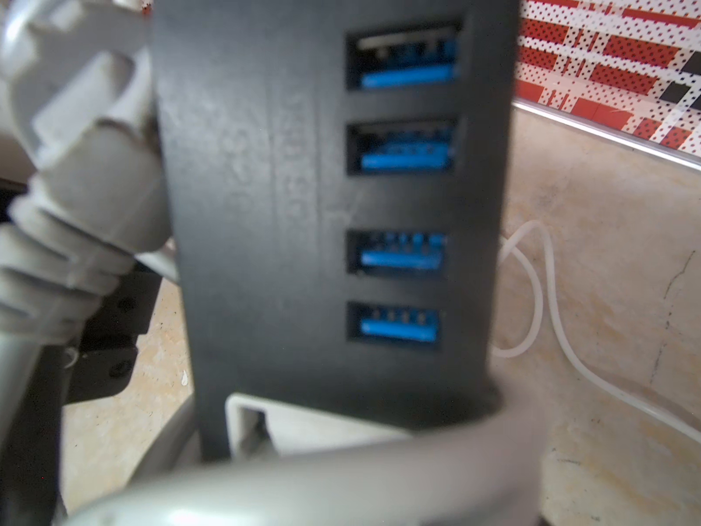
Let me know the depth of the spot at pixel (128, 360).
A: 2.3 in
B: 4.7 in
B: 4.7 in
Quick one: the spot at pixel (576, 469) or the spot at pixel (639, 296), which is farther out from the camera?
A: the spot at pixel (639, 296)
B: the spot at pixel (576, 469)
A: the spot at pixel (639, 296)
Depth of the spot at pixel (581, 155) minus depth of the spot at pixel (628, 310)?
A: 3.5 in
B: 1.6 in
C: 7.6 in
A: 3.5 in
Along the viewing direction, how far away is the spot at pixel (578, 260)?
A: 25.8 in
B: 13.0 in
B: 13.0 in
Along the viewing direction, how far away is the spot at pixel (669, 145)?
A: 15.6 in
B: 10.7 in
A: 15.6 in
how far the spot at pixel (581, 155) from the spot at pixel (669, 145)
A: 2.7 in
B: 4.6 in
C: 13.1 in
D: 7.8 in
B: 4.6 in
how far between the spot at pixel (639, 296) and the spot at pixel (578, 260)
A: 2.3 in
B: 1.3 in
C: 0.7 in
A: 2.3 in
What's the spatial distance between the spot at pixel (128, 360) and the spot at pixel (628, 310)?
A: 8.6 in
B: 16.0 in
B: 16.0 in
